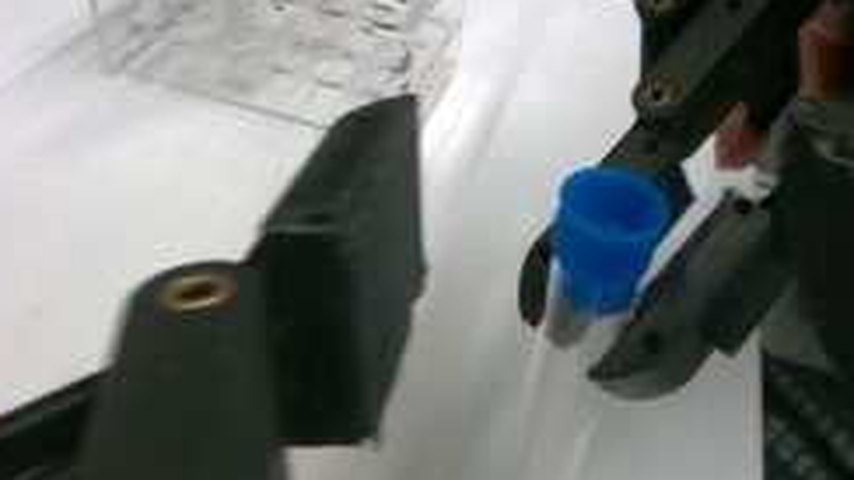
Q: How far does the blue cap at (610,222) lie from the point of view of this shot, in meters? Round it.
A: Roughly 0.12 meters from the viewpoint.
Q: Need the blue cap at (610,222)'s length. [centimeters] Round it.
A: I make the blue cap at (610,222) about 2 centimeters.
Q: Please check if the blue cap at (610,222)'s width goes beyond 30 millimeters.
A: no
